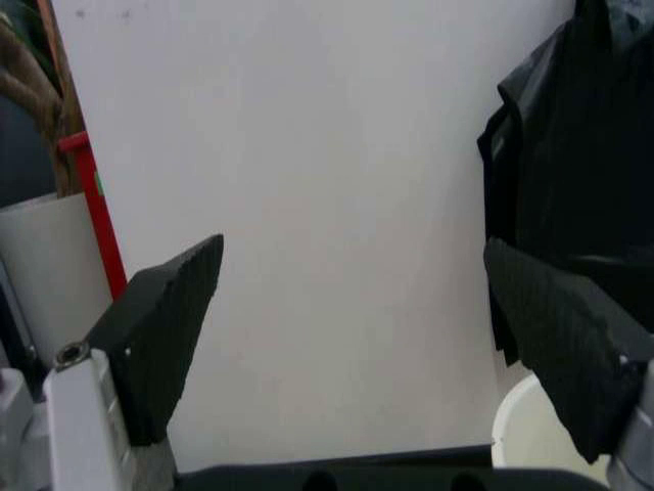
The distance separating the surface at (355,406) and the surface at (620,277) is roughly 438 millimeters.
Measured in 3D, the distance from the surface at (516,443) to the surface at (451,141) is 309 millimeters.
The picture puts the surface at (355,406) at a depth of 610 millimeters.
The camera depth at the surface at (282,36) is 483 millimeters.
